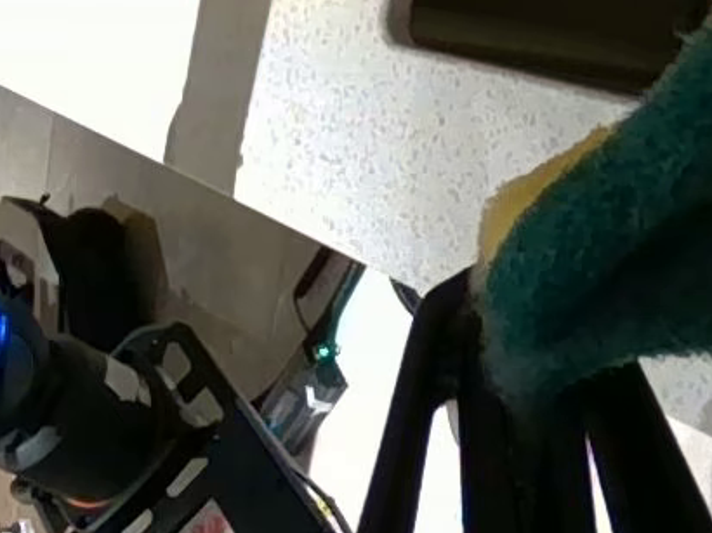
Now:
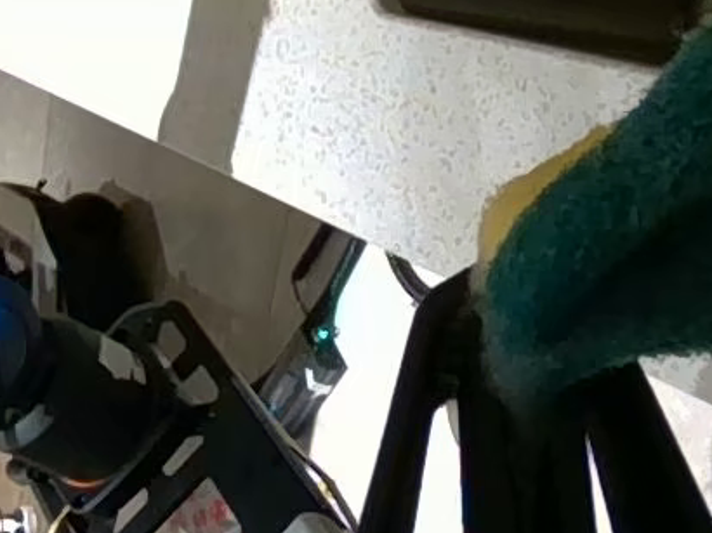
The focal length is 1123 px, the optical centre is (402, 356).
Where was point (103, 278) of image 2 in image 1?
[105, 292]
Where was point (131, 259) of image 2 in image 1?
[133, 273]
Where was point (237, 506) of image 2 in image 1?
[238, 525]
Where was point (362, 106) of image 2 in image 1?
[370, 136]
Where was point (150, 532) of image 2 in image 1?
out of view
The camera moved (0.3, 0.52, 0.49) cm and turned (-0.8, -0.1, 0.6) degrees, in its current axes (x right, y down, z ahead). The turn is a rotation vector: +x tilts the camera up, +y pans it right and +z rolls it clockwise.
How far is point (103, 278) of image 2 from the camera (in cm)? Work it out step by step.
In image 1: (105, 292)
Lens distortion: small
Corrected for the turn = (105, 292) rotated by (0.8, 0.1, -0.6) degrees = (106, 279)
Shift in x = 106 - 103 = 3 px, too small to triangulate
Depth ≈ 253.8 cm
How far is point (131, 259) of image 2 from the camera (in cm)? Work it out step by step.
In image 1: (133, 273)
Lens distortion: small
Corrected for the turn = (133, 273) rotated by (0.8, 0.1, -0.6) degrees = (134, 260)
Shift in x = 134 - 131 = 3 px, too small to triangulate
Depth ≈ 261.5 cm
